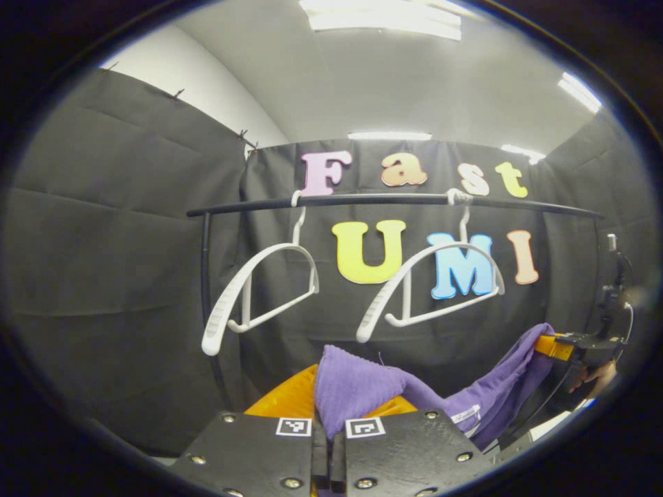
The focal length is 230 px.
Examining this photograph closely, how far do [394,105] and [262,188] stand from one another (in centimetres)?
215.3

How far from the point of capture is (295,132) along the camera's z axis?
9.325 ft

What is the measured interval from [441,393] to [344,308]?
2.014 ft

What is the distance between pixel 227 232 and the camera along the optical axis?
103.3cm

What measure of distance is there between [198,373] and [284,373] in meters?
0.40

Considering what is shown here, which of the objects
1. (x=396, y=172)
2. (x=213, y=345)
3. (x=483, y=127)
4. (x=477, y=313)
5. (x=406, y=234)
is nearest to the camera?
(x=213, y=345)

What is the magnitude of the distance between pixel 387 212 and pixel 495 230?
54.5 cm

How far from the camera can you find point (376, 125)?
257.6 cm

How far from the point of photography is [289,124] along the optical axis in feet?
8.70

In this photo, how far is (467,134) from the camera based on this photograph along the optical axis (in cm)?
214.6

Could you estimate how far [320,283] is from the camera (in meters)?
0.96

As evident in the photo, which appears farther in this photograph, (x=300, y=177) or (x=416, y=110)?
(x=416, y=110)

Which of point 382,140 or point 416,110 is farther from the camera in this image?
point 416,110

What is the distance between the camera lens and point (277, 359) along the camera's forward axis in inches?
34.06

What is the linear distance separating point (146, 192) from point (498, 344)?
1578 millimetres

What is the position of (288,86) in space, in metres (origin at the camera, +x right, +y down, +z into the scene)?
(-0.470, -2.121, 1.850)

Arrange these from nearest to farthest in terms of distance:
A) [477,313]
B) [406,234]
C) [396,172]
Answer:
1. [477,313]
2. [406,234]
3. [396,172]

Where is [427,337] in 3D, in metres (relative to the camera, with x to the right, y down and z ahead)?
(0.383, 0.394, 0.747)

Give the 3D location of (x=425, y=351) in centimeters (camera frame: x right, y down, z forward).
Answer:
(37.5, 45.5, 72.7)

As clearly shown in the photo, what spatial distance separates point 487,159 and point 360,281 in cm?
109.8

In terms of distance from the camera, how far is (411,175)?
1068mm

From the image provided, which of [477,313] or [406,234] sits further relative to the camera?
[406,234]

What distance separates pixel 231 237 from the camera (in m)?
1.05
